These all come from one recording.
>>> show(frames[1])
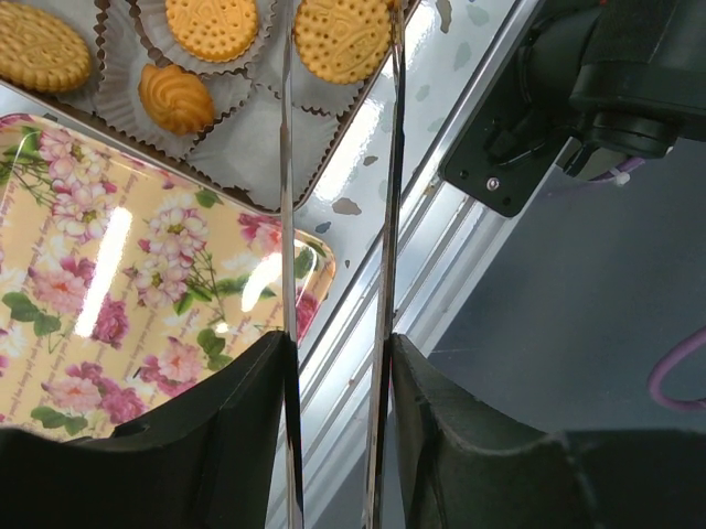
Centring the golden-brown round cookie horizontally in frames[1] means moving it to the right.
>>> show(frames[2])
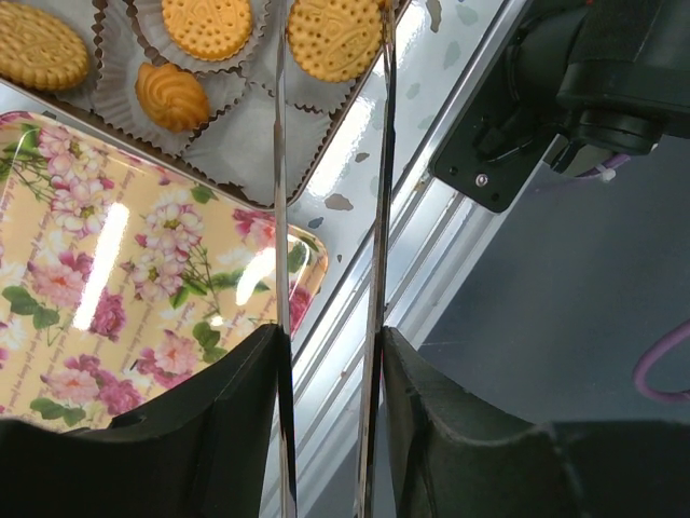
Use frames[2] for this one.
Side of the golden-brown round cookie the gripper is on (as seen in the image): right
